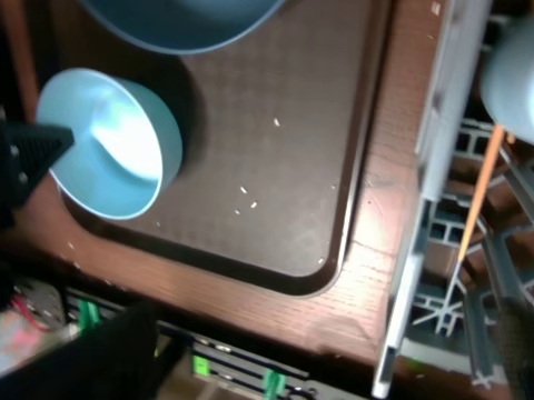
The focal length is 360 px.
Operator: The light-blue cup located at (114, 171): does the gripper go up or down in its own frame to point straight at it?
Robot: Down
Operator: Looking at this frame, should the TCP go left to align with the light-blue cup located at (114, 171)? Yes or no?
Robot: Yes
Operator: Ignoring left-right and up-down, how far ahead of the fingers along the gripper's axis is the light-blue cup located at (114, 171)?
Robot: Roughly 0.241 metres
